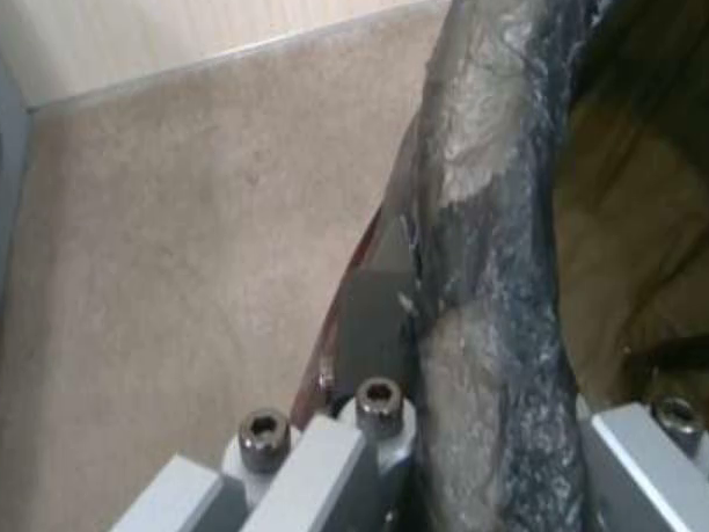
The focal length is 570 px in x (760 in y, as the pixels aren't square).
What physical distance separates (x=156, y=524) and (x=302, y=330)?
20.50 inches

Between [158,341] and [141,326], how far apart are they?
0.091ft

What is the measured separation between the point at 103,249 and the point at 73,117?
0.719 feet

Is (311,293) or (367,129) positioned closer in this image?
(311,293)

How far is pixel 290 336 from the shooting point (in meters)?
0.597

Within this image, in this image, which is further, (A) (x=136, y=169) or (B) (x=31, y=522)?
(A) (x=136, y=169)

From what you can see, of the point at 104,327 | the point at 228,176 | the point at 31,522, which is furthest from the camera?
the point at 228,176

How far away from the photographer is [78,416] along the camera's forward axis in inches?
22.64

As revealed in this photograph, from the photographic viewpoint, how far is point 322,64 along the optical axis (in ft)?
2.681

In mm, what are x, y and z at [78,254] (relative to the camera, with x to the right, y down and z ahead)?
(-334, -11, 683)

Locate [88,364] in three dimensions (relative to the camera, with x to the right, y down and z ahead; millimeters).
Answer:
(-284, 79, 605)

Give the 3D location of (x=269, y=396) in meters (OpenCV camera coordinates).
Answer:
(-0.084, 0.098, 0.566)

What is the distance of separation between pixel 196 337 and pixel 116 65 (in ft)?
1.229

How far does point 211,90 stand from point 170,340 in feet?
1.043

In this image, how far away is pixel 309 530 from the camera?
0.077 meters

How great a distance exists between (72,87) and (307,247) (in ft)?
1.377

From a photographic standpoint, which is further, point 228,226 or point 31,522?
point 228,226

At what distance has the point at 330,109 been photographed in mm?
767

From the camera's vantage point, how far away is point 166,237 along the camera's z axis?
2.239ft

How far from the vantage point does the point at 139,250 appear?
0.676 metres

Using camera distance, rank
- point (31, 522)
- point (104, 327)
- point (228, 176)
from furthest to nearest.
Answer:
point (228, 176) > point (104, 327) > point (31, 522)

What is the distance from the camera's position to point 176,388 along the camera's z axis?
58.1cm

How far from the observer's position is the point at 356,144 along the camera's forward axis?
28.72 inches
